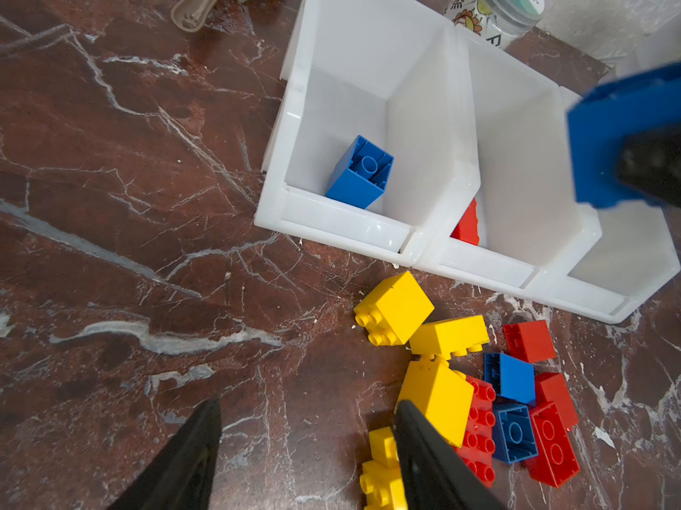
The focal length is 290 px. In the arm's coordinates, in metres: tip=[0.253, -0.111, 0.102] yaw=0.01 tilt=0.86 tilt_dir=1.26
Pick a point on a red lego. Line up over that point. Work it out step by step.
Red lego: pixel (528, 337)
Spot straight below the gripper: (250, 392)
Gap right in the picture ≈ 0.240 m
Gap up in the picture ≈ 0.035 m
Picture right, in the arm's axes = (cos(yaw), sin(yaw)) = (cos(0.01), sin(0.01)) = (1.000, 0.010)
Picture up, in the arm's axes = (-sin(yaw), cos(yaw)) = (-0.010, 1.000)
Move = gap right * picture right + gap up * picture up = 0.240 * (1.000, 0.010) + 0.035 * (-0.010, 1.000) = (0.240, 0.037) m
Goal = tip + move = (0.253, -0.111) + (0.240, 0.037) = (0.493, -0.074) m
Distance to move = sqrt(0.240^2 + 0.037^2) = 0.243 m
Lined up to begin with (within 0.02 m)? 0.243 >= 0.02, so no
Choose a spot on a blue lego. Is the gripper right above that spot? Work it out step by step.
Blue lego: pixel (358, 181)
Spot straight below the gripper: (250, 392)
Gap right in the picture ≈ 0.059 m
Gap up in the picture ≈ 0.127 m
Picture right, in the arm's axes = (cos(yaw), sin(yaw)) = (cos(0.01), sin(0.01)) = (1.000, 0.010)
Picture up, in the arm's axes = (-sin(yaw), cos(yaw)) = (-0.010, 1.000)
Move = gap right * picture right + gap up * picture up = 0.059 * (1.000, 0.010) + 0.127 * (-0.010, 1.000) = (0.058, 0.128) m
Goal = tip + move = (0.253, -0.111) + (0.058, 0.128) = (0.311, 0.017) m
Distance to move = sqrt(0.058^2 + 0.128^2) = 0.141 m
Lined up (within 0.02 m)? 0.141 >= 0.02, so no
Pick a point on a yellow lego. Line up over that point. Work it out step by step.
Yellow lego: pixel (395, 309)
Spot straight below the gripper: (250, 392)
Gap right in the picture ≈ 0.089 m
Gap up in the picture ≈ 0.047 m
Picture right, in the arm's axes = (cos(yaw), sin(yaw)) = (cos(0.01), sin(0.01)) = (1.000, 0.010)
Picture up, in the arm's axes = (-sin(yaw), cos(yaw)) = (-0.010, 1.000)
Move = gap right * picture right + gap up * picture up = 0.089 * (1.000, 0.010) + 0.047 * (-0.010, 1.000) = (0.089, 0.048) m
Goal = tip + move = (0.253, -0.111) + (0.089, 0.048) = (0.342, -0.063) m
Distance to move = sqrt(0.089^2 + 0.048^2) = 0.101 m
Lined up to begin with (within 0.02 m)? 0.101 >= 0.02, so no
